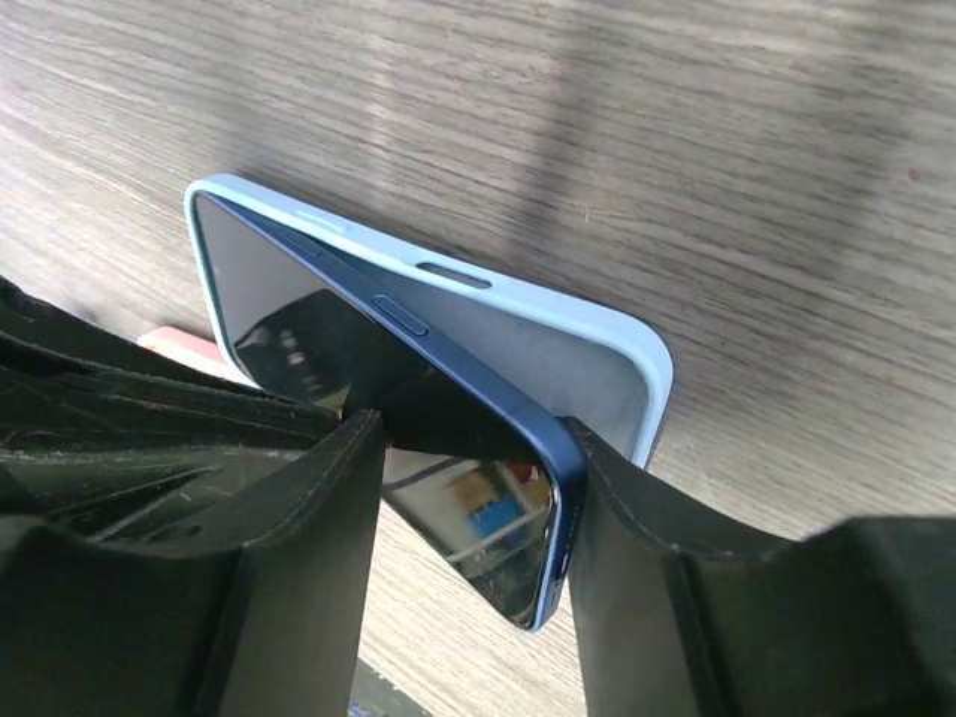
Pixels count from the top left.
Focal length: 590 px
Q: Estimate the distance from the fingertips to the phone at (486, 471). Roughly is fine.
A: 3 cm
